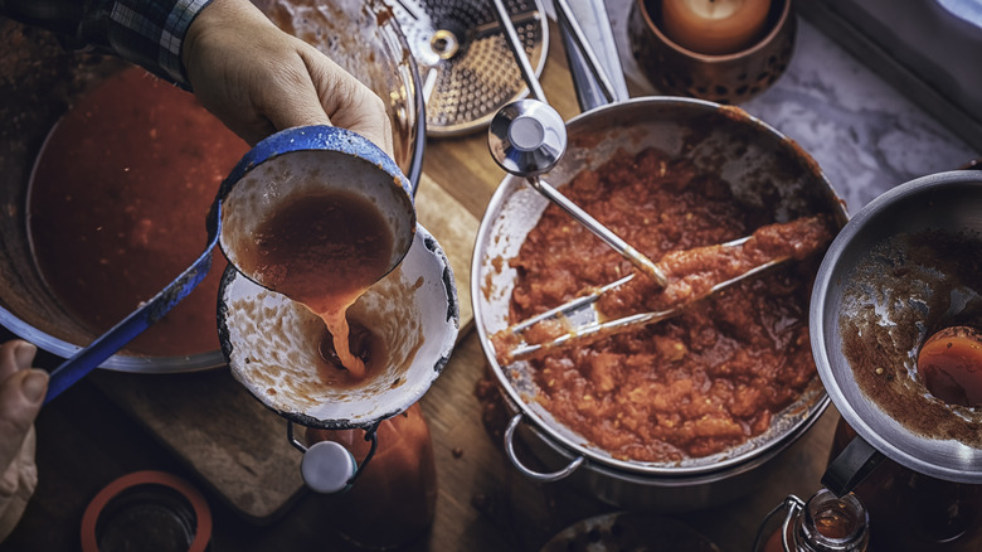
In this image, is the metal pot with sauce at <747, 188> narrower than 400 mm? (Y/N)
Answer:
Y
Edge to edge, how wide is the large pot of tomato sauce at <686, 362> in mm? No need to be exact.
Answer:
264
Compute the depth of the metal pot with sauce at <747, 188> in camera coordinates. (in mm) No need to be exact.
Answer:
862
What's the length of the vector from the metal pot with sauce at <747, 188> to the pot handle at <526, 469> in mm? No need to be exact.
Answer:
244
